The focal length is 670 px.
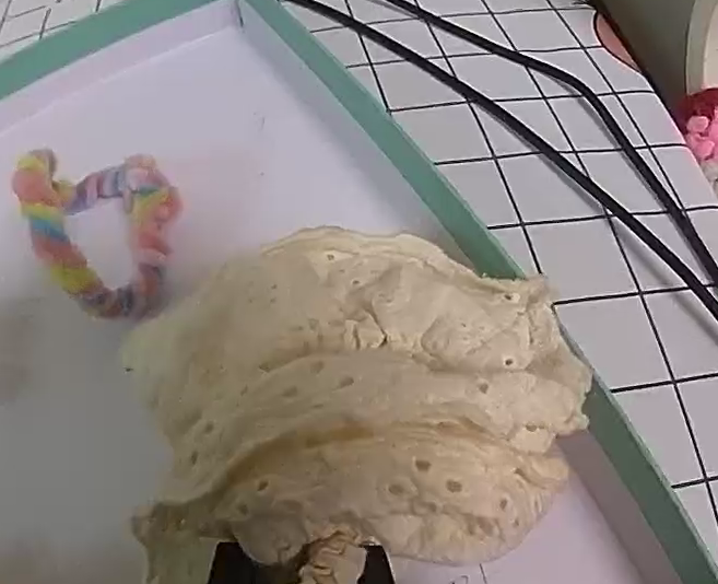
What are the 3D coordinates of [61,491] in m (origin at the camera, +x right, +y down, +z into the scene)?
(-0.079, 0.052, 0.161)

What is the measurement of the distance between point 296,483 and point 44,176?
11.7 cm

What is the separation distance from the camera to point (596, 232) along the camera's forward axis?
0.20m

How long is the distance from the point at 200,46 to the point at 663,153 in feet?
0.60

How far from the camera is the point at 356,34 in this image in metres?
0.26

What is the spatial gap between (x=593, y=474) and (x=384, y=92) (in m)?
0.15

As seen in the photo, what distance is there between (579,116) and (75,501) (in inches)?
8.16

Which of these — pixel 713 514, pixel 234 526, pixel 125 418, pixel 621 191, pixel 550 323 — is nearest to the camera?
pixel 234 526

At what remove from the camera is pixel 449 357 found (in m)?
0.11

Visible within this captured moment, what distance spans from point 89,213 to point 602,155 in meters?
0.17

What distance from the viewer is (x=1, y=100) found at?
0.24 meters

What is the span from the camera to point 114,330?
0.617ft

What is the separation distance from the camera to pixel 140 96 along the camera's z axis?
24.8 cm

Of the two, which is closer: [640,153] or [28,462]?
[28,462]

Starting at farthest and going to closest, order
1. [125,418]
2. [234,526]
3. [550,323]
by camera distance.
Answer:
1. [125,418]
2. [550,323]
3. [234,526]

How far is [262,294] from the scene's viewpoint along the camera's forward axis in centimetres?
12.3

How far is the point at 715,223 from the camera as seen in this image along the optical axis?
202mm

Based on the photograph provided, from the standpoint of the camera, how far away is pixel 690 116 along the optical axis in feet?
0.75

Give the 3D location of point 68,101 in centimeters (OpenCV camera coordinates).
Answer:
(-11.6, -8.2, 25.1)

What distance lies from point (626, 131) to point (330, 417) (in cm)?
17.7

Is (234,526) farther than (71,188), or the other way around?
(71,188)

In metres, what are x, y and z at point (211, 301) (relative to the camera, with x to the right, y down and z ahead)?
(-0.029, 0.002, 0.130)
